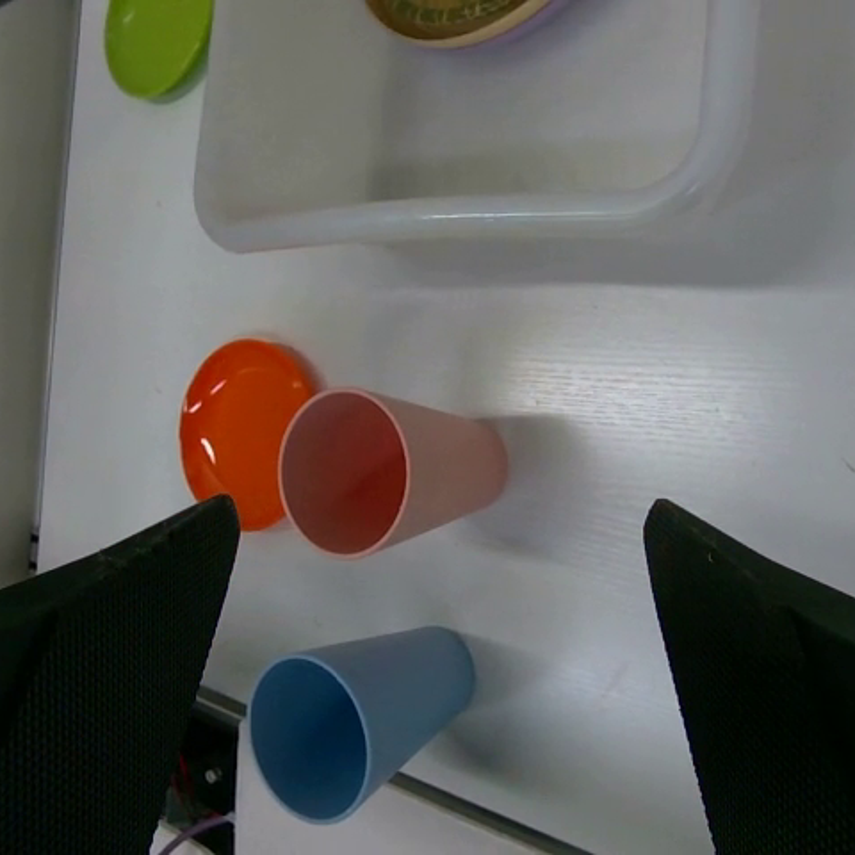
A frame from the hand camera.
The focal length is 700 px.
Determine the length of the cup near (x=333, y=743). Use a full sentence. The longest measurement of the cup near (x=333, y=743) is around 0.130 m.
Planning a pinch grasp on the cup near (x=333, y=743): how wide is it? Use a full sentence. To grasp the cup near (x=333, y=743), the gripper must open about 0.082 m.
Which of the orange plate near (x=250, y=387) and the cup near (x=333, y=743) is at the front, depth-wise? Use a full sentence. Of the two, the orange plate near (x=250, y=387) and the cup near (x=333, y=743), the one nearest the camera is the cup.
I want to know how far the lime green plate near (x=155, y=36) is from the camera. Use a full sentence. From the viewpoint of this photo, the lime green plate near (x=155, y=36) is 0.636 m away.
